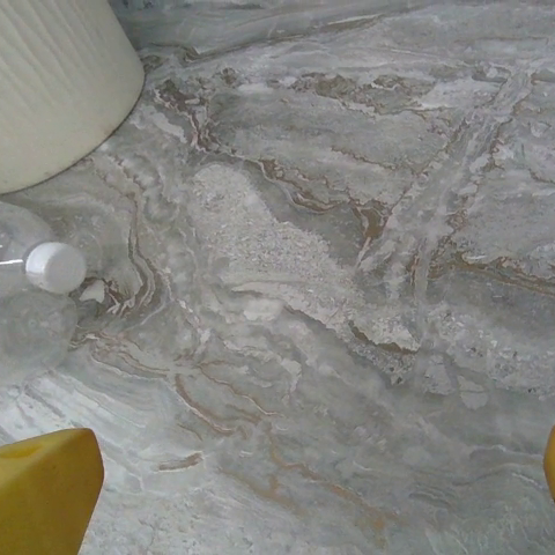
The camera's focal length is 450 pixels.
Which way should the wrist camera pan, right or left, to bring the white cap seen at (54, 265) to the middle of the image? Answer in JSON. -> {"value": "left"}
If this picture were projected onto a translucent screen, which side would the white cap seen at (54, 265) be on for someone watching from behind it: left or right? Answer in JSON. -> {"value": "right"}
